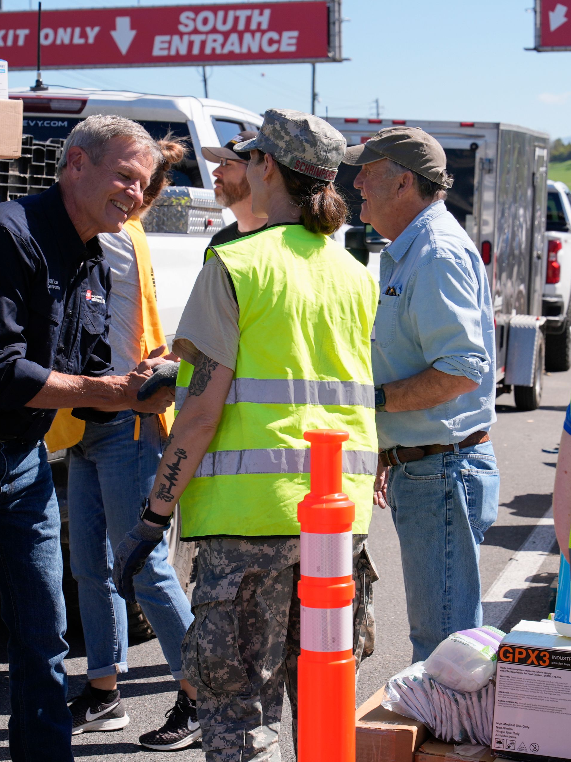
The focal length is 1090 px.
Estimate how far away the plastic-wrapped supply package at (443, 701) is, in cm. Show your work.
Endpoints: (384, 689), (492, 716)
True span ≈ 29.9 cm
Span in pixels = √((492 − 384)² + (716 − 689)²) = 111 px
Depth = focal length × true span ÷ span in pixels = 1090 × 29.9 ÷ 111 = 293.6 cm
